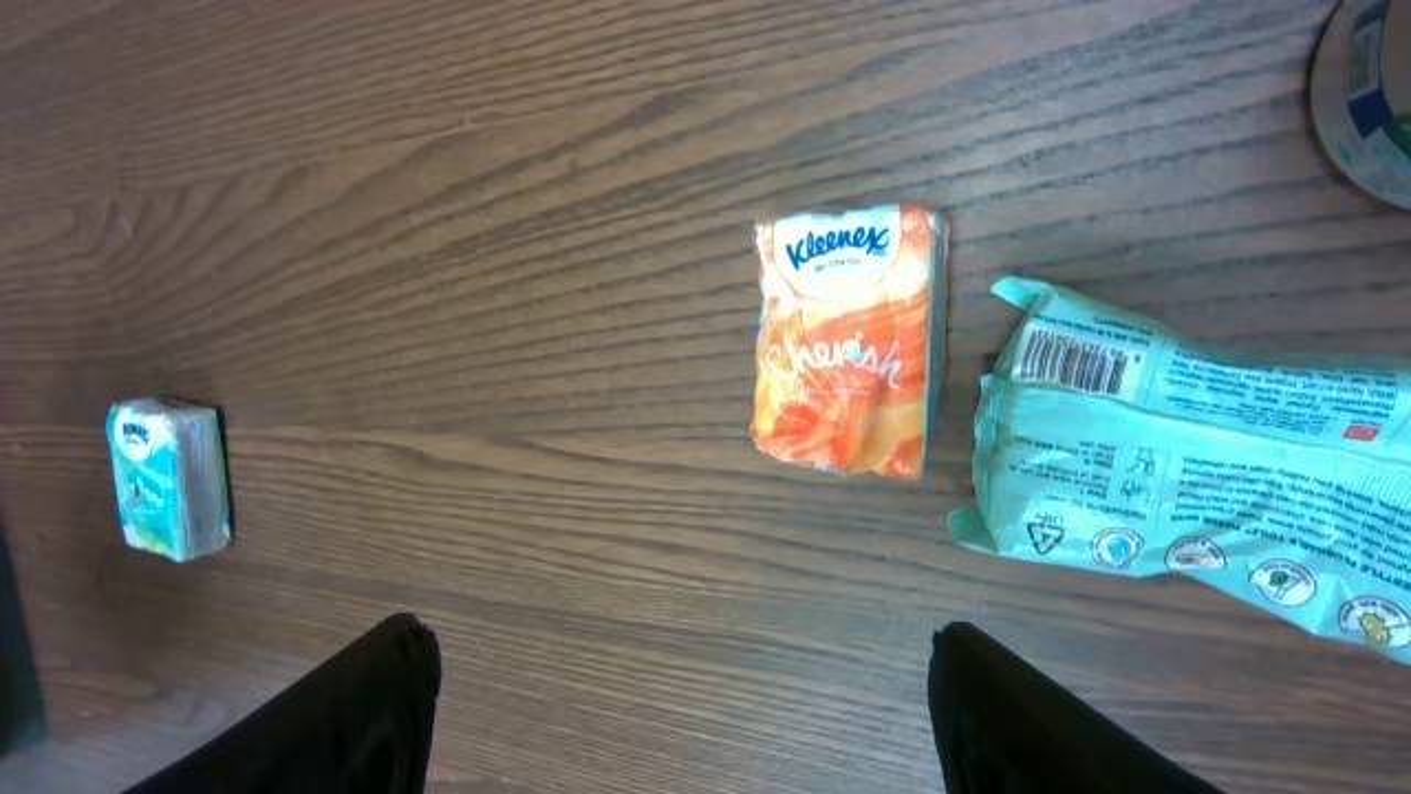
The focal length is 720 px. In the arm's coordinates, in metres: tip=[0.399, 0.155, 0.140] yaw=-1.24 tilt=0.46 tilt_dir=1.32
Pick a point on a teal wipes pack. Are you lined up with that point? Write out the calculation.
Teal wipes pack: at (164, 431)
Spot straight below the gripper: (863, 445)
Error right in the image ≈ -0.331 m
Error up in the image ≈ -0.030 m
Image right, in the arm's axes = (cos(yaw), sin(yaw)) = (cos(-1.24), sin(-1.24)) = (0.325, -0.946)
Image up, in the arm's axes = (-sin(yaw), cos(yaw)) = (0.946, 0.325)
Move = error right * image right + error up * image up = -0.331 * (0.325, -0.946) + (-0.030) * (0.946, 0.325) = (-0.136, 0.303) m
New position = tip + move = (0.399, 0.155) + (-0.136, 0.303) = (0.263, 0.458) m
Distance to move = sqrt((-0.136)^2 + 0.303^2) = 0.332 m
Lined up (within 0.02 m)? 0.332 >= 0.02, so no
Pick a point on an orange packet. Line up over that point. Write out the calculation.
Orange packet: at (849, 274)
Spot straight below the gripper: (863, 445)
Error right in the image ≈ -0.006 m
Error up in the image ≈ 0.048 m
Image right, in the arm's axes = (cos(yaw), sin(yaw)) = (cos(-1.24), sin(-1.24)) = (0.325, -0.946)
Image up, in the arm's axes = (-sin(yaw), cos(yaw)) = (0.946, 0.325)
Move = error right * image right + error up * image up = -0.006 * (0.325, -0.946) + 0.048 * (0.946, 0.325) = (0.043, 0.021) m
New position = tip + move = (0.399, 0.155) + (0.043, 0.021) = (0.442, 0.176) m
Distance to move = sqrt(0.043^2 + 0.021^2) = 0.048 m
Lined up before moving (within 0.02 m)? 0.048 >= 0.02, so no
